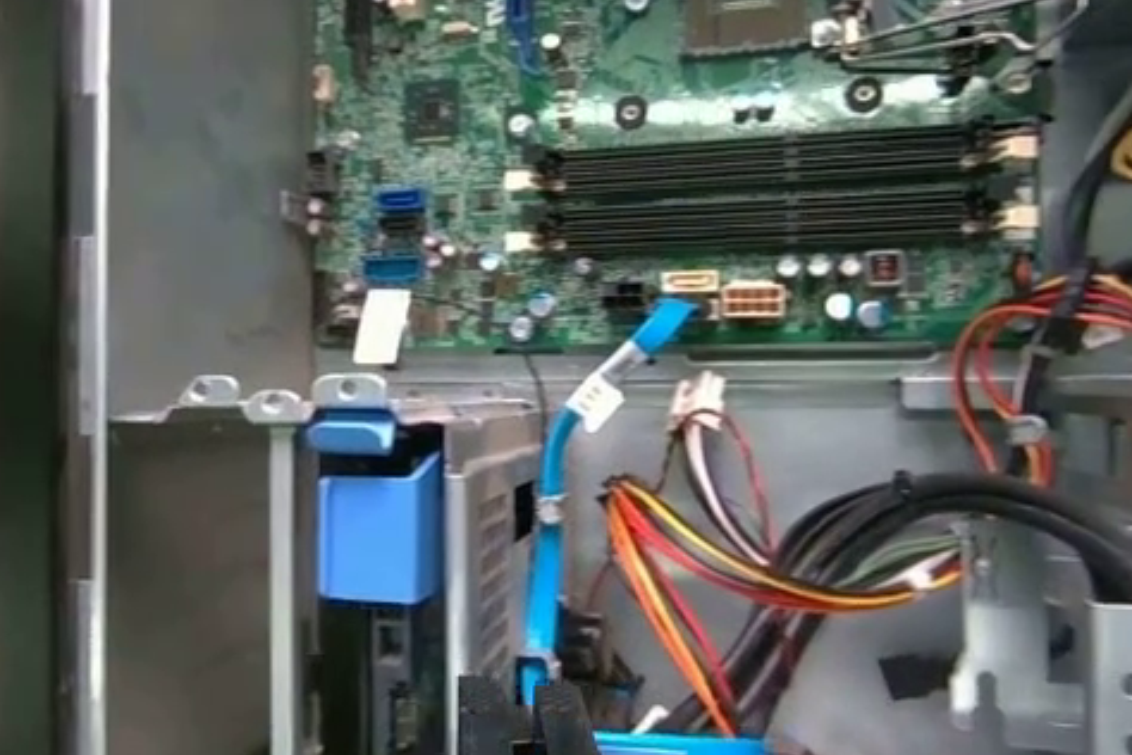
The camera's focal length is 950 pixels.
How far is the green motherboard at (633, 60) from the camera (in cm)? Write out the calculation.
Actual span ≈ 24.5 cm
Edge pixels: (316, 60), (1040, 60)
Apparent span = 1040 - 316 = 724 px
Depth = focal length * actual span / apparent span = 950 * 24.5 / 724 = 32.1 cm
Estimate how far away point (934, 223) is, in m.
0.29
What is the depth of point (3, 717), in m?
0.20
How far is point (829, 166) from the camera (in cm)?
30.1
